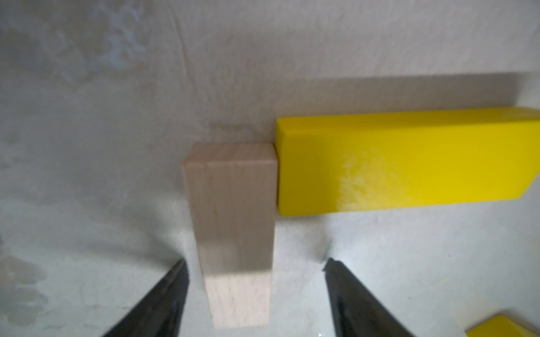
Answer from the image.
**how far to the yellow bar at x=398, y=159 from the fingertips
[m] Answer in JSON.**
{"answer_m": 0.076}

